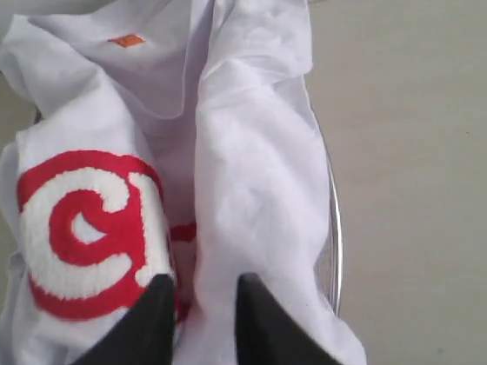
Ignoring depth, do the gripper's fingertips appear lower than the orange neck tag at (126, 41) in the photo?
Yep

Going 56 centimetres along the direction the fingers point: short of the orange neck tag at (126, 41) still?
Nope

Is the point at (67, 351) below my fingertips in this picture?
Yep

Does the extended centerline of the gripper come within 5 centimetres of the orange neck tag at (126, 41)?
Nope

